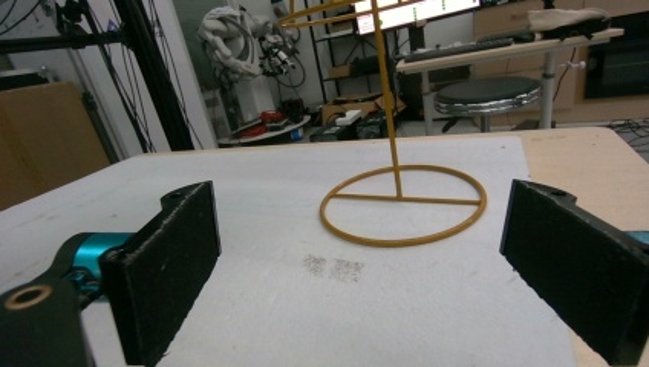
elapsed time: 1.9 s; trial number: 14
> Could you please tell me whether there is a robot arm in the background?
Yes, there is a robot arm in the background.
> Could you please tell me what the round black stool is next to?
A desk
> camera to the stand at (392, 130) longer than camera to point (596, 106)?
No
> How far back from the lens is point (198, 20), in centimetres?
Approx. 284 centimeters
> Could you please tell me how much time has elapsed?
The elapsed time is 1.9 s.
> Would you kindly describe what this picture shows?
A gold-coloured wire stand with a circular base rests on a white-covered table between two black gripper jaws, with a cluttered lab behind it.
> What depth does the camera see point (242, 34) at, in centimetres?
Approx. 289 centimeters
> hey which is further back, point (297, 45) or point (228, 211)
Point (297, 45)
